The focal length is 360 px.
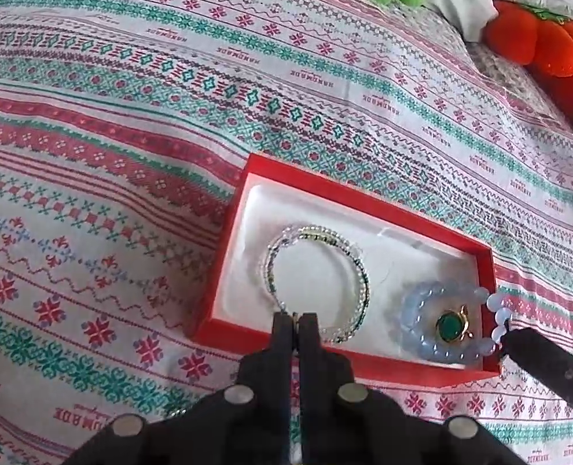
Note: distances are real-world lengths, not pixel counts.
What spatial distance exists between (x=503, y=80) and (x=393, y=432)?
0.702 meters

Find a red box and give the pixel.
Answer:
(367,204)

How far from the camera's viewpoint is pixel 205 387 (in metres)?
0.170

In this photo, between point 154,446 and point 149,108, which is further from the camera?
point 149,108

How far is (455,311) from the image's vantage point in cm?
20.2

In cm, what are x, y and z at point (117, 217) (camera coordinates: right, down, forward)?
(-9.3, -0.9, 18.1)

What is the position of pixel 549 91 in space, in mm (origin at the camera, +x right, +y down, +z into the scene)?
(600, -328, 605)

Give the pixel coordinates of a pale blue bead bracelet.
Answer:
(416, 311)

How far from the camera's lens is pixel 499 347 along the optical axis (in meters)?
0.182

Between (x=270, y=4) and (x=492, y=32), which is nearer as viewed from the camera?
(x=270, y=4)

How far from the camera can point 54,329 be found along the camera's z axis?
144 mm

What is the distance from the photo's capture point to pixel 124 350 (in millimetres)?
157

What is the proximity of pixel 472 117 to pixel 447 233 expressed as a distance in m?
0.227

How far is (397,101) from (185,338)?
11.14 inches

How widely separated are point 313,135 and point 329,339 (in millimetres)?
152

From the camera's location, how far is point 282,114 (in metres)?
0.255

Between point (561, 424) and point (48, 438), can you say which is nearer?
point (48, 438)

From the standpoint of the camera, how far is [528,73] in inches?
24.22

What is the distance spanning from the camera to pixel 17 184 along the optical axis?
0.539 ft
